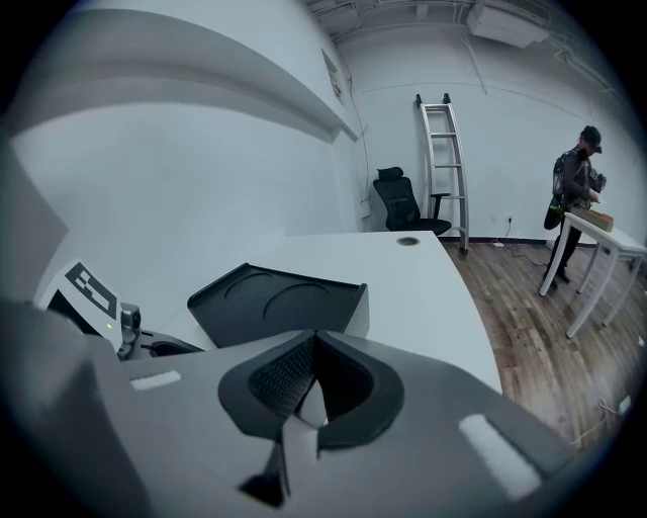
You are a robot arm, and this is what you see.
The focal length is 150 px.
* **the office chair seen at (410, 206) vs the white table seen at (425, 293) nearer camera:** the white table
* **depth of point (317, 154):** 101.6 cm
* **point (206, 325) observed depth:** 15.9 cm
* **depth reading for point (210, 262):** 39.7 cm
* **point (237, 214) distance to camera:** 47.8 cm
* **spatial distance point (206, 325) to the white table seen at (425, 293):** 33.9 cm
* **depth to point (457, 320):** 16.8 cm
